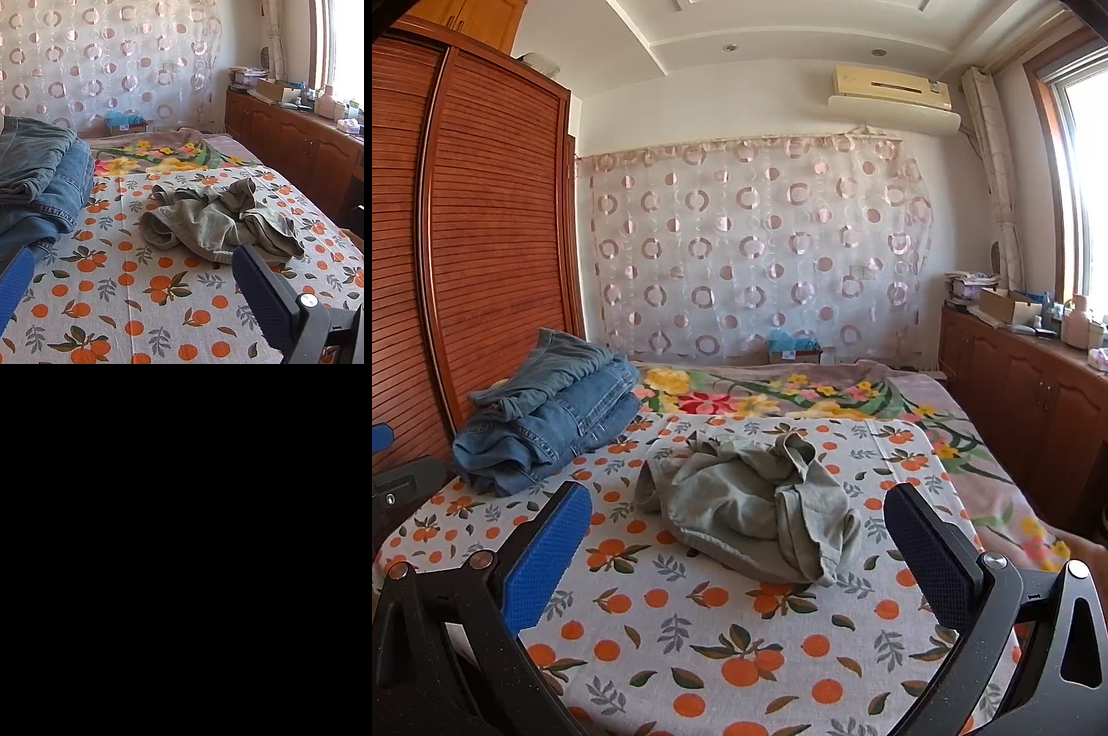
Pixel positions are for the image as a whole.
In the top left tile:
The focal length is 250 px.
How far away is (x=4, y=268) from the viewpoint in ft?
0.25

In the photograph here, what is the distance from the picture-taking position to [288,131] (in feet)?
5.55

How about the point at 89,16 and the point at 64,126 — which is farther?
the point at 64,126

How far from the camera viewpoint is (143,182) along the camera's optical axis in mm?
527

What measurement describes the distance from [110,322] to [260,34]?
270.7 centimetres

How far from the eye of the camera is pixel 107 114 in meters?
2.04

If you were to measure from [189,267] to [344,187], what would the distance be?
136.4 centimetres

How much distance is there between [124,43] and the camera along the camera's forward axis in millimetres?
1821

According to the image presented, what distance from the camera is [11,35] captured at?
1.41m

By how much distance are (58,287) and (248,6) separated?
2.71 m

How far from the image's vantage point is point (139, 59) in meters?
1.93

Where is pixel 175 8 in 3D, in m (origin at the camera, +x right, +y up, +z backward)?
(0.012, 1.494, -1.812)

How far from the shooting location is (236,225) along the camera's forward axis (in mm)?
389

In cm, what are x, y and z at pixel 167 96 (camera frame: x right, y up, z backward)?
(-11.4, 76.2, -214.9)

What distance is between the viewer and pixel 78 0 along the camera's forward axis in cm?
150.6

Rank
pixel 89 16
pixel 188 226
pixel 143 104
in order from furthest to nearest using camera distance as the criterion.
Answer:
pixel 143 104
pixel 89 16
pixel 188 226

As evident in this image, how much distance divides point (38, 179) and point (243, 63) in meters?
2.45

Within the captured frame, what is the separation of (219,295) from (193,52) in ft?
7.13

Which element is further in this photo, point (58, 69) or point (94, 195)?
point (58, 69)

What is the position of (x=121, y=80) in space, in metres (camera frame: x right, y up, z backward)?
(-0.484, 0.864, -1.960)

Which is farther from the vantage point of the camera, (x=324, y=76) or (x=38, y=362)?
(x=324, y=76)

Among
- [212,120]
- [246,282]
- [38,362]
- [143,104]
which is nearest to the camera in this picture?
[246,282]

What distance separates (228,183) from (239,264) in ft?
1.48
